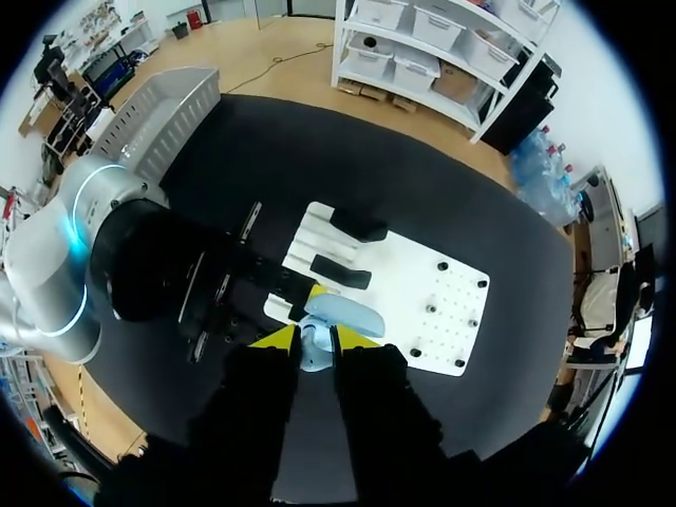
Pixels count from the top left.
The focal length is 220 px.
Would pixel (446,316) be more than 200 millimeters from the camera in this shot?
yes
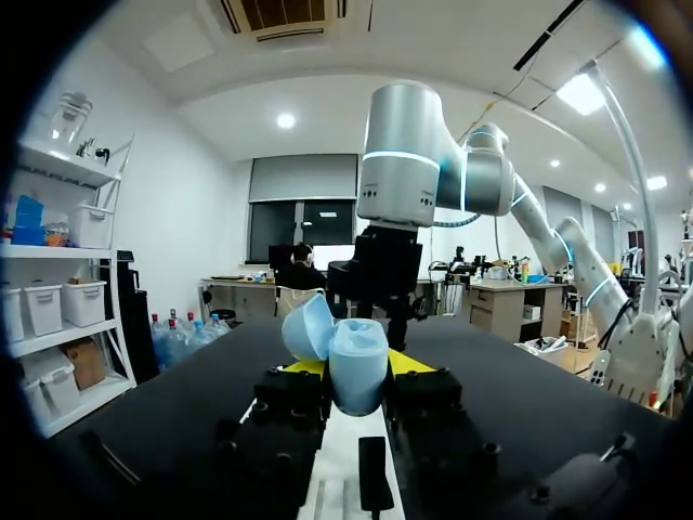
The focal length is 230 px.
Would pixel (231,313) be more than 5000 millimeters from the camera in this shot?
no
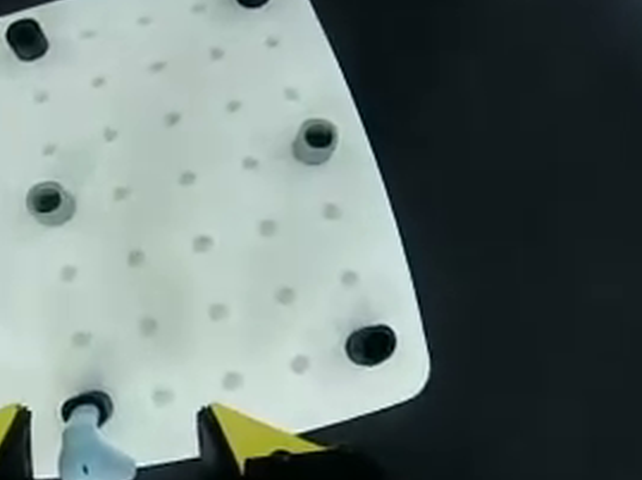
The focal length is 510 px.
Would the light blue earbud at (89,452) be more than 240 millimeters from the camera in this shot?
no
